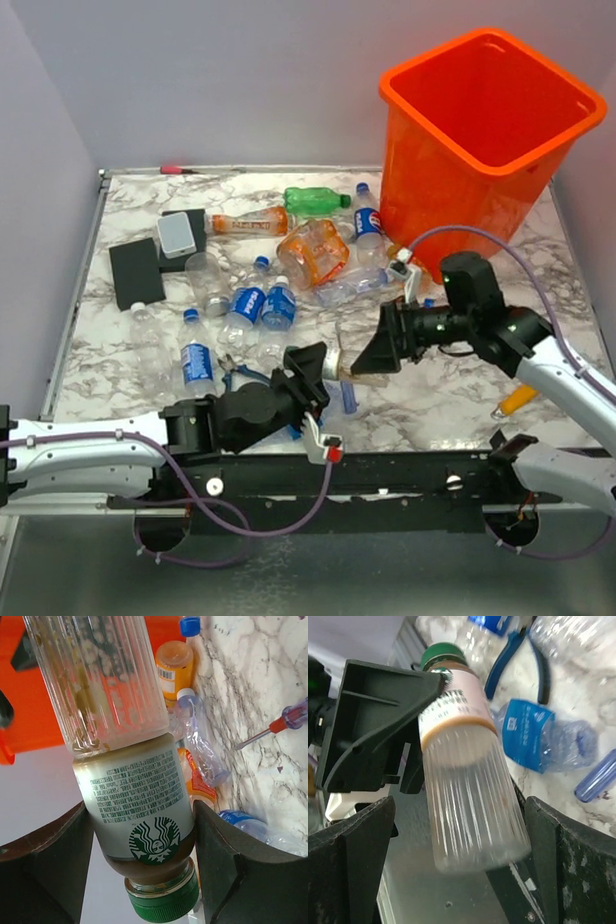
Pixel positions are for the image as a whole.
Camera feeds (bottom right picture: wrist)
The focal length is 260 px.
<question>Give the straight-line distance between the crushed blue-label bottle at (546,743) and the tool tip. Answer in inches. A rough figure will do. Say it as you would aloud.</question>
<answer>Seven inches.</answer>
